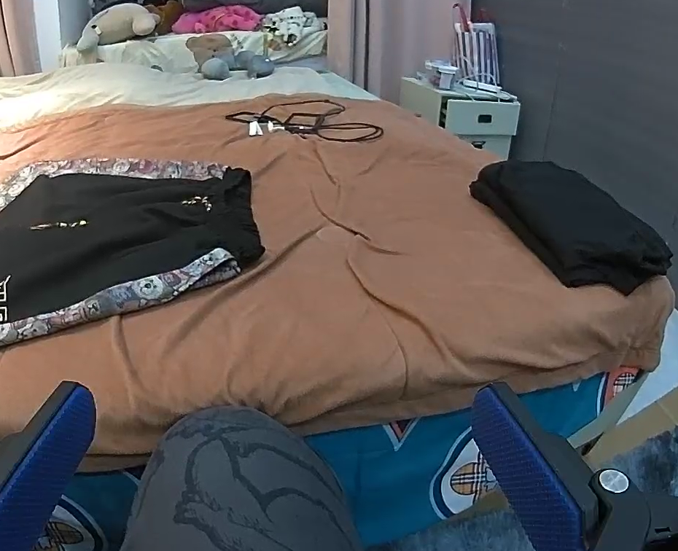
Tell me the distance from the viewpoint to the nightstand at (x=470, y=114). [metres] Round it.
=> Estimated at 1.76 metres.
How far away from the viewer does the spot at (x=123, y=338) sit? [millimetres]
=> Its depth is about 390 millimetres.
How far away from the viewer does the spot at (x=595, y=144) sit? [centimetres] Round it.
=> Approximately 152 centimetres.
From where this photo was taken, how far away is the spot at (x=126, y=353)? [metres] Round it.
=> Roughly 0.37 metres.
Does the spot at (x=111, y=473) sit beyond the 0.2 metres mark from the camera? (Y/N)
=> Y
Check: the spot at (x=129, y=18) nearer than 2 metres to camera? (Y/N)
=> Y
